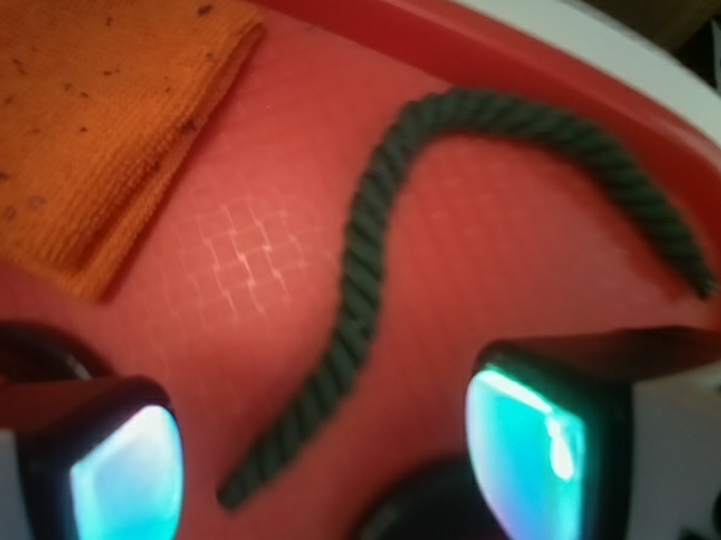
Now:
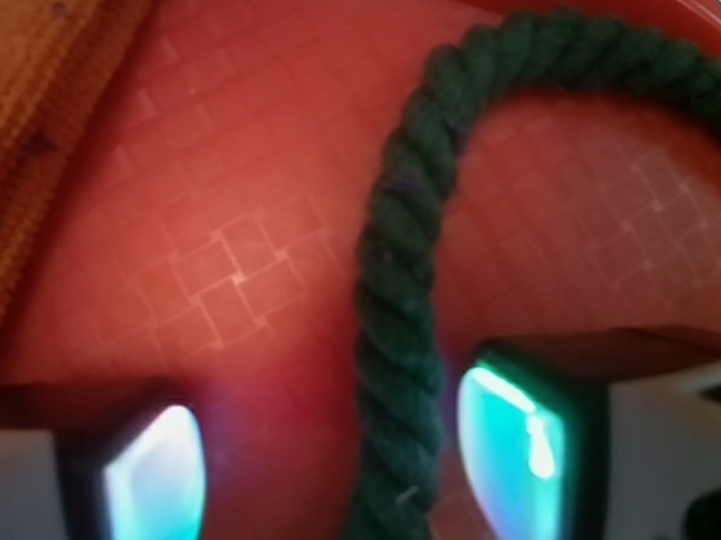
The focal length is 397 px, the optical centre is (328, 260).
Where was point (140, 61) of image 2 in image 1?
[240, 85]
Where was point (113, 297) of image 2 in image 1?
[213, 215]
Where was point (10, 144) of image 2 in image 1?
[179, 124]
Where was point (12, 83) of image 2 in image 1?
[184, 93]
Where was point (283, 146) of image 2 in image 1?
[316, 145]
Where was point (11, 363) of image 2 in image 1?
[148, 244]
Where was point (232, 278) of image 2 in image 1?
[280, 213]
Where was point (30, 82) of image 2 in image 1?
[193, 94]
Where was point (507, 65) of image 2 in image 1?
[442, 117]
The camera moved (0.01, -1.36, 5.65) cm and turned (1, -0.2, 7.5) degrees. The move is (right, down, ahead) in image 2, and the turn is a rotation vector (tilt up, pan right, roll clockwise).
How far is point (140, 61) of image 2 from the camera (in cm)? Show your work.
In image 1: (240, 85)
Lens distortion: too large to triangulate
Estimated depth ≈ 7.1 cm
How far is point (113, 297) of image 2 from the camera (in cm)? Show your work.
In image 1: (213, 215)
Lens distortion: small
Without the rotation = (213, 215) rotated by (-1, 0.2, -7.5) degrees = (210, 237)
Parallax in x = 210 − 113 = 97 px
Pixels from centre = 210 − 328 = -118 px
Depth = (focal length × move right − pixels from centre × move ahead) / parallax = (397 × 0.01 − (-118) × 5.65) / 97 = (3.97 − (-666.7)) / 97 = 670.67 / 97 = 6.9 cm
